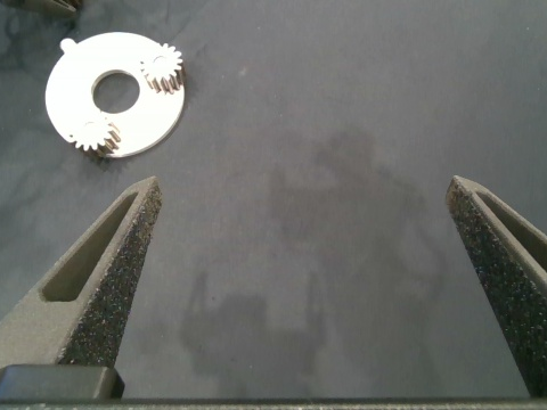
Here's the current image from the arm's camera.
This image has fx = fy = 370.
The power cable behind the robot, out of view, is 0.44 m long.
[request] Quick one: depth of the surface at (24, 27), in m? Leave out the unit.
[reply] 0.393
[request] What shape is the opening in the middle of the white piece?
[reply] The opening is round.
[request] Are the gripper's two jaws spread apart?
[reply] Yes, they are apart.
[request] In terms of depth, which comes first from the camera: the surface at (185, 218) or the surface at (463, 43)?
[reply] surface at (185, 218)
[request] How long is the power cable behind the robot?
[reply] 0.44 m
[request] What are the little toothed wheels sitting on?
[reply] They are sitting on the white plate.
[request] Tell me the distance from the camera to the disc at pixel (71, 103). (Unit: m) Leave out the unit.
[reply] 0.370
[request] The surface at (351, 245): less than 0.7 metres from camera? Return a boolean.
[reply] true
